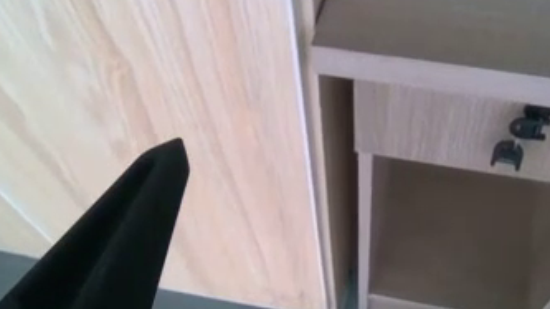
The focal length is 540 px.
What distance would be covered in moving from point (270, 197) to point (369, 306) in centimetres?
42.7

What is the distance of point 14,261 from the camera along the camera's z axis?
1.176 m

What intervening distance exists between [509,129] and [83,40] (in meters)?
0.354

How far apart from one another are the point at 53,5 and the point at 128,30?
0.058 meters

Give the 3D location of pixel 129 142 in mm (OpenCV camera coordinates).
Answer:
(-152, -11, 599)

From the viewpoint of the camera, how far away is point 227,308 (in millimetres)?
1054

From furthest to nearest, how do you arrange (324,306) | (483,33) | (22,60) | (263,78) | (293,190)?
(324,306) → (293,190) → (22,60) → (263,78) → (483,33)

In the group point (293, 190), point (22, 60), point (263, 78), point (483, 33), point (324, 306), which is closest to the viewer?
point (483, 33)

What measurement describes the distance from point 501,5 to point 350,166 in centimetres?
30.2

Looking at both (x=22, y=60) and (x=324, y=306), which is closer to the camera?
(x=22, y=60)

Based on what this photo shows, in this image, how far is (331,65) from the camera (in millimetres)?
413

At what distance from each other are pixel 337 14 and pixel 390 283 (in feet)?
1.959

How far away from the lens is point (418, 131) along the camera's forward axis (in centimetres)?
47.1

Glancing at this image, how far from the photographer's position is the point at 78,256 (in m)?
0.099

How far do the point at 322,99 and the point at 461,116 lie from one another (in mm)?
120

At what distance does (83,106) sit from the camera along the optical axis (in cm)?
56.5

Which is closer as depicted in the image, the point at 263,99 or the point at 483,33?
the point at 483,33

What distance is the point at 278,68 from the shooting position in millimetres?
443

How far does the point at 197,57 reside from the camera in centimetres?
45.8

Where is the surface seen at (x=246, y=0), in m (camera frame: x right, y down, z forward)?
(-0.019, -0.107, 0.395)

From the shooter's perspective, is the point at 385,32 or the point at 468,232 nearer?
the point at 385,32

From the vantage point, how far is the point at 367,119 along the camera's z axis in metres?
0.480

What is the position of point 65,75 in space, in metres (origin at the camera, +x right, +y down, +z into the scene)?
(-0.190, -0.071, 0.529)
